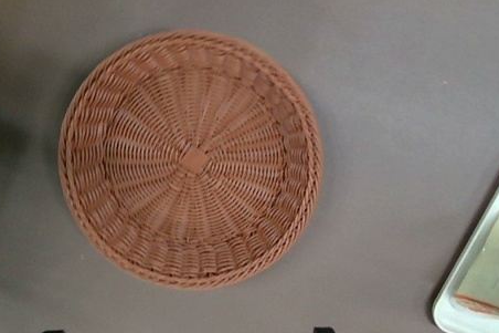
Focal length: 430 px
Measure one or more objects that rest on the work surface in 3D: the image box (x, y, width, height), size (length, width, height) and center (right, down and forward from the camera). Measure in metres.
1. brown wicker basket: [59, 30, 263, 259]; [0.282, 0.281, 0.061]; [-0.065, -0.005, 0.504] m

